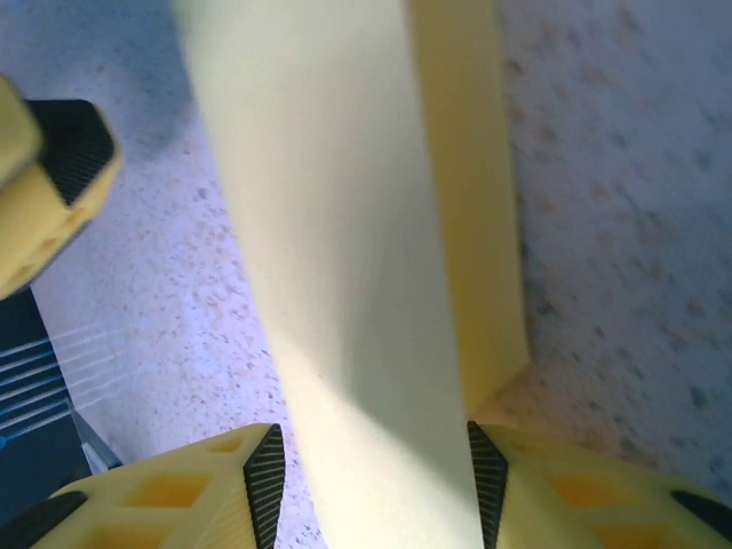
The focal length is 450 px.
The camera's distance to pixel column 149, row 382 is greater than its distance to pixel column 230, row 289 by 12 cm.
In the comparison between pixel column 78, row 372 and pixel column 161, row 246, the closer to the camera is pixel column 161, row 246.
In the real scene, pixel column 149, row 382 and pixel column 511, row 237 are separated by 28 cm, point to point.
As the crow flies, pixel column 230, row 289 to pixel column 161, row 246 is 6 cm.
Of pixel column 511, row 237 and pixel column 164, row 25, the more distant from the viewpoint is pixel column 164, row 25.
